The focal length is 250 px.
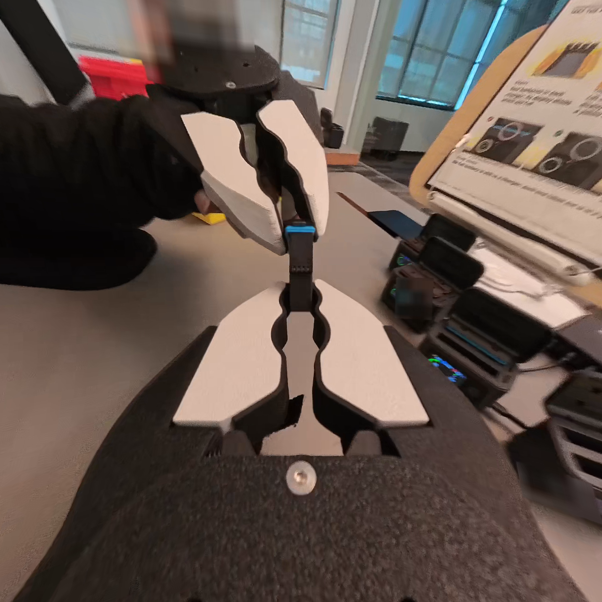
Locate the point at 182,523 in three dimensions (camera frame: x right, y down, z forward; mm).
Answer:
(-20, 38, 44)

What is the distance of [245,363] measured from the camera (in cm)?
8.0

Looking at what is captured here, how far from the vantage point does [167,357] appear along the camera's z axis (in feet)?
0.782

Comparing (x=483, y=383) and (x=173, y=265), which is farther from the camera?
(x=173, y=265)

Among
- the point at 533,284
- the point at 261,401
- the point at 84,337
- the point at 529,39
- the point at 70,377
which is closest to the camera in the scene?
the point at 261,401

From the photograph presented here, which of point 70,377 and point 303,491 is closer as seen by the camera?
point 303,491

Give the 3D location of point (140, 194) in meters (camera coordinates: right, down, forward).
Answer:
(-0.152, -0.101, 0.240)

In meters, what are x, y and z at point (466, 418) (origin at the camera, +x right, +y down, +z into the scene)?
(0.042, 0.030, 0.064)

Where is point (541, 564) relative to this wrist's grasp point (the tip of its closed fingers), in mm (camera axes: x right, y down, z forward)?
(40, 53, -102)

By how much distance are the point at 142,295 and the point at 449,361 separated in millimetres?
331

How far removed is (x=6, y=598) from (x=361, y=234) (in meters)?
0.527

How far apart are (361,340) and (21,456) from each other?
0.240m

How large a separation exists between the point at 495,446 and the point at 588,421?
0.779 ft

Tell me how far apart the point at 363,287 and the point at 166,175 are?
0.268 meters

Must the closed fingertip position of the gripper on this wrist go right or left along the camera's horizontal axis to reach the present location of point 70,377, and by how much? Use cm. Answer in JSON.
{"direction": "left", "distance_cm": 19.4}

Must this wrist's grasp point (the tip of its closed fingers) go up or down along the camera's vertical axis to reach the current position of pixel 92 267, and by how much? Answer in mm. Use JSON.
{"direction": "up", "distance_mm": 29}

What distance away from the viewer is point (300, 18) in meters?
3.055

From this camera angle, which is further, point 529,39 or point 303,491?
point 529,39

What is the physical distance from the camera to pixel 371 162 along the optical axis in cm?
405.0

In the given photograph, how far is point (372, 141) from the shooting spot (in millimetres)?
4169

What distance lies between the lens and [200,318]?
27.9 cm

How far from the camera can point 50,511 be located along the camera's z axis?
15.2 centimetres

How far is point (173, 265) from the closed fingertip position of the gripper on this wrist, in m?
0.264

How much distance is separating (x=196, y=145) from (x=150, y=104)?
39mm

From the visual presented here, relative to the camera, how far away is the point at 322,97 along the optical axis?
366.2 centimetres

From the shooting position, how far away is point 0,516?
0.147m

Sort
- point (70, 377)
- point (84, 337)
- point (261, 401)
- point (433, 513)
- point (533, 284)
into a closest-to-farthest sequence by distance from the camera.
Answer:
point (433, 513)
point (261, 401)
point (70, 377)
point (84, 337)
point (533, 284)
